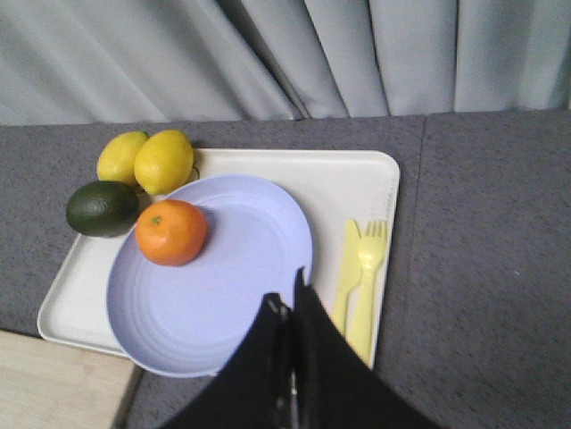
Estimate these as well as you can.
- 3D dist the surface at (339, 335) to the surface at (136, 51): 521 mm.
- the surface at (485, 190) camera depth: 446 mm.
- Distance (the surface at (485, 190), the surface at (451, 141)): 72 mm.
